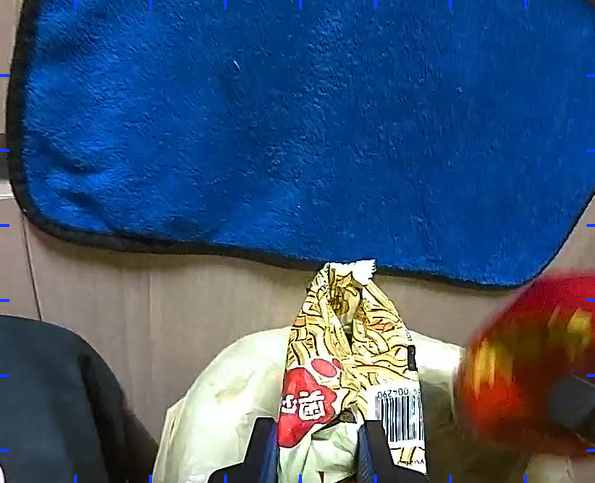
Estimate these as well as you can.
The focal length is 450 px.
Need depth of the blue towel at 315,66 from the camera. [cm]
Approx. 18.1 cm

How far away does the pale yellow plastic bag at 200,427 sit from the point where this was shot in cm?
Approx. 18.7 cm

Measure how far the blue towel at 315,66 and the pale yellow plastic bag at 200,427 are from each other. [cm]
Approx. 16.7 cm

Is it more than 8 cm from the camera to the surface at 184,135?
Yes

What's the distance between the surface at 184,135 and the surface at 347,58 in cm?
Approx. 7.6 cm

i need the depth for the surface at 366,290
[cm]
Approx. 13.7 cm

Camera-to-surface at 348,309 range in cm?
Approx. 13.2 cm

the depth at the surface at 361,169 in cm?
Approx. 21.9 cm

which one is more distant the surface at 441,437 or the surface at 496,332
The surface at 441,437

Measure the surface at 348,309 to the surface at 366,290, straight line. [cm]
Approx. 0.9 cm

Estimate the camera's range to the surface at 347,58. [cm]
Approx. 18.2 cm

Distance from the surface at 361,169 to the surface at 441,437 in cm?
Approx. 18.3 cm

